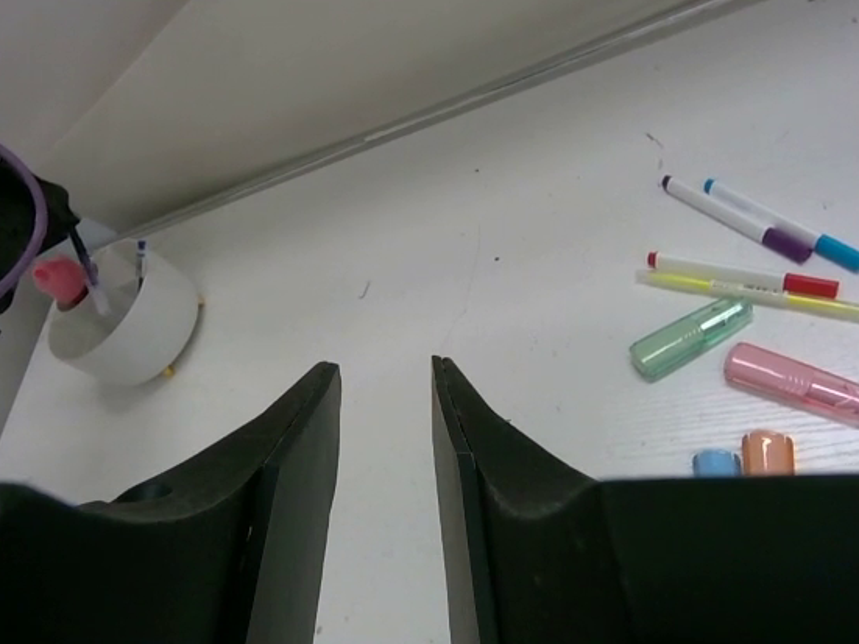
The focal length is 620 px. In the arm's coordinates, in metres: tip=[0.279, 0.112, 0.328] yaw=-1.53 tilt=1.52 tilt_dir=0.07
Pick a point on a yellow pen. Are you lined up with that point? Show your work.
Yellow pen: pixel (842, 311)
Going straight down, the gripper lands at: (648, 593)
Gap right in the image ≈ 0.157 m
Gap up in the image ≈ 0.146 m
Image right, in the arm's axes = (cos(yaw), sin(yaw)) = (cos(-1.53), sin(-1.53)) = (0.041, -0.999)
Image up, in the arm's axes = (-sin(yaw), cos(yaw)) = (0.999, 0.041)
Move = gap right × image right + gap up × image up = 0.157 × (0.041, -0.999) + 0.146 × (0.999, 0.041) = (0.152, -0.151) m
Target = tip + move = (0.279, 0.112) + (0.152, -0.151) = (0.431, -0.039) m
Length of the move = √(0.152² + (-0.151)²) = 0.214 m
Lined up (within 0.02 m)? 0.214 ≥ 0.02, so no
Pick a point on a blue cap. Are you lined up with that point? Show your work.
Blue cap: pixel (834, 250)
Going straight down, the gripper lands at: (648, 593)
Gap right in the image ≈ 0.168 m
Gap up in the image ≈ 0.187 m
Image right, in the arm's axes = (cos(yaw), sin(yaw)) = (cos(-1.53), sin(-1.53)) = (0.041, -0.999)
Image up, in the arm's axes = (-sin(yaw), cos(yaw)) = (0.999, 0.041)
Move = gap right × image right + gap up × image up = 0.168 × (0.041, -0.999) + 0.187 × (0.999, 0.041) = (0.194, -0.160) m
Target = tip + move = (0.279, 0.112) + (0.194, -0.160) = (0.473, -0.048) m
Length of the move = √(0.194² + (-0.160)²) = 0.251 m
Lined up (within 0.02 m)? 0.251 ≥ 0.02, so no
